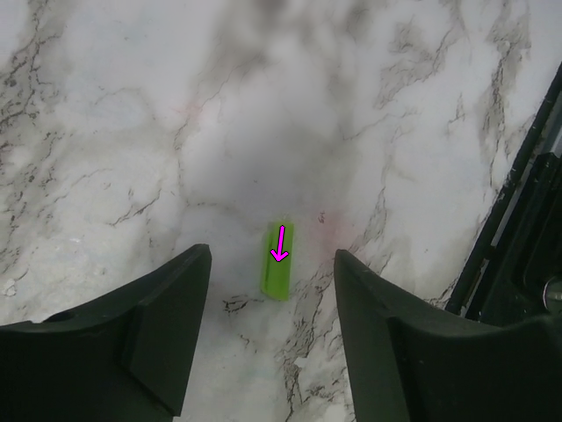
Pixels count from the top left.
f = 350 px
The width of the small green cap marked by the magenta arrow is 16 mm.
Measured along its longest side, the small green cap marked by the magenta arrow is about 41 mm.
